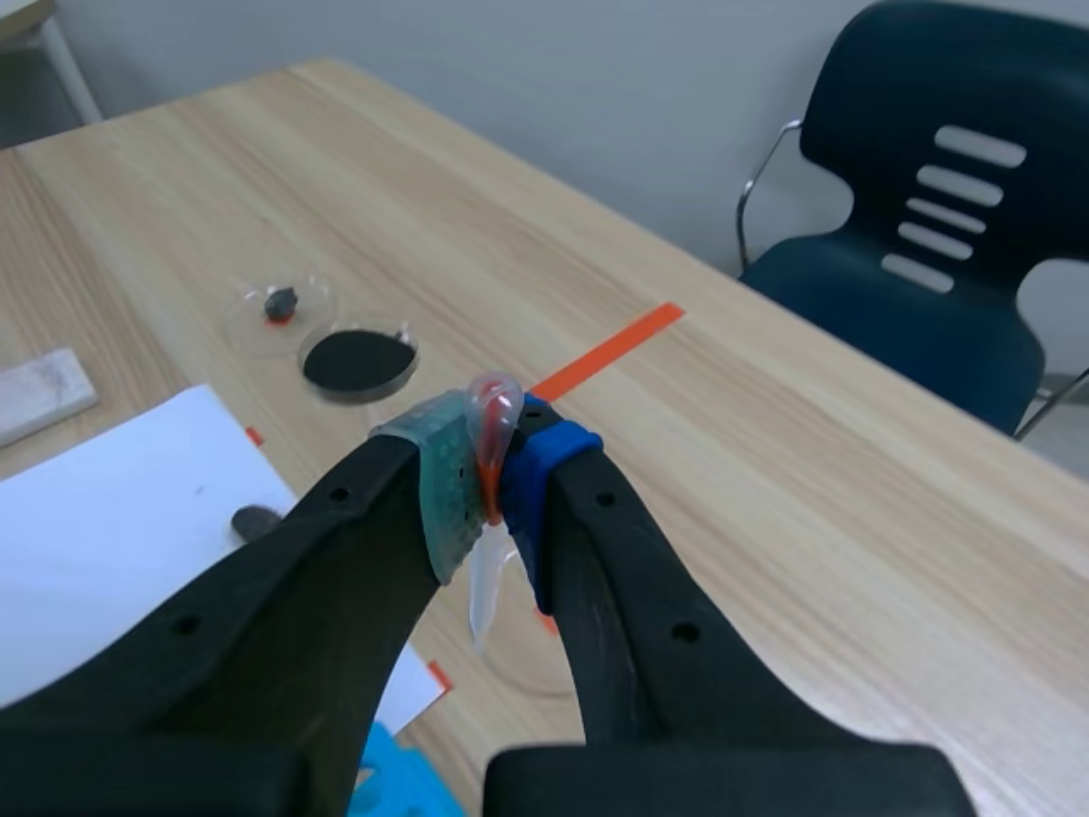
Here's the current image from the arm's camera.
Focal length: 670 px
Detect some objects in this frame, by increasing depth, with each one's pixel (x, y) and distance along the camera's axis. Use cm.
bright blue plastic object: [524, 474]; 10.5 cm
clear petri dish: [523, 649]; 36.0 cm
white paper sheet: [94, 537]; 40.4 cm
white eraser block: [34, 395]; 46.2 cm
orange tape strip: [562, 382]; 49.1 cm
black round disc: [349, 365]; 49.7 cm
clear petri dish: [271, 319]; 53.3 cm
dark blue chair: [960, 135]; 85.5 cm

